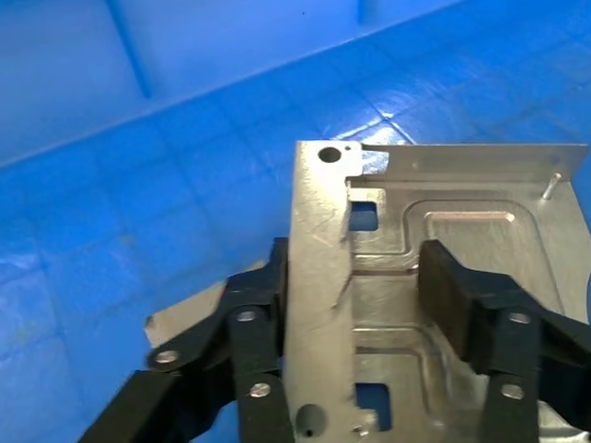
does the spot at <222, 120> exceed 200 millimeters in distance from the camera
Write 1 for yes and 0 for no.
1
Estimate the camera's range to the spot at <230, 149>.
Approximately 27.6 centimeters
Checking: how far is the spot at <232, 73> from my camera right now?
Approximately 31.3 centimeters
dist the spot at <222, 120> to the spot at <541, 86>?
Approximately 20.3 centimeters
